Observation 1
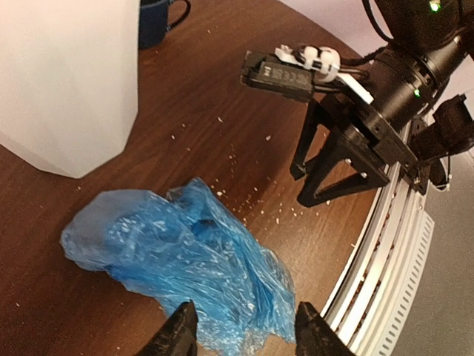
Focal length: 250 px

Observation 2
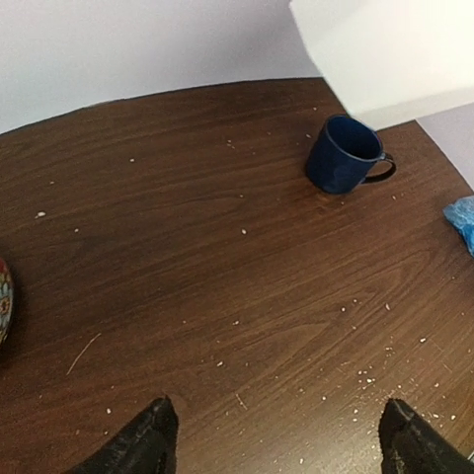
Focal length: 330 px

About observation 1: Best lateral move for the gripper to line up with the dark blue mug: left.
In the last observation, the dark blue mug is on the right.
